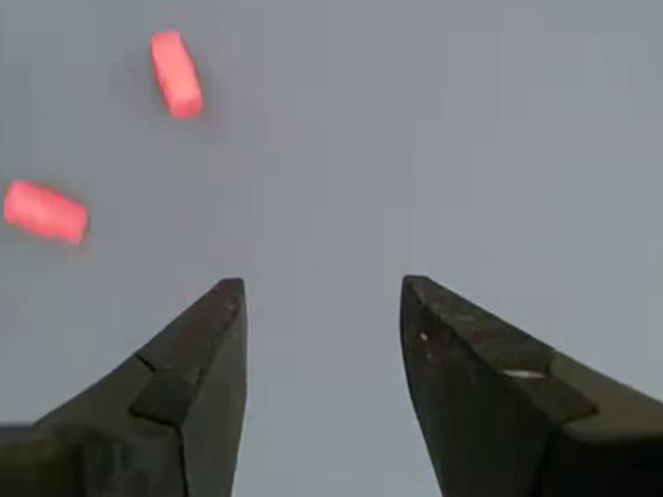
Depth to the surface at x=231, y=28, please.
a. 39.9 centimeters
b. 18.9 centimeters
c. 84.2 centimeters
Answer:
b.
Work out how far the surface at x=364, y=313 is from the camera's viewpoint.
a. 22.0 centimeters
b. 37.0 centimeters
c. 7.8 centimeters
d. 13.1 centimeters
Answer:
a.
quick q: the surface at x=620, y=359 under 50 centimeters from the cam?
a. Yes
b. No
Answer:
a.
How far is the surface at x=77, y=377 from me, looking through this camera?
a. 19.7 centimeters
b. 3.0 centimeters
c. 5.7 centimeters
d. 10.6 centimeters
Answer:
a.
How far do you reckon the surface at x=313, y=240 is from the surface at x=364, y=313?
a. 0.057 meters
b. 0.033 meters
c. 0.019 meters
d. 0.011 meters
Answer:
b.
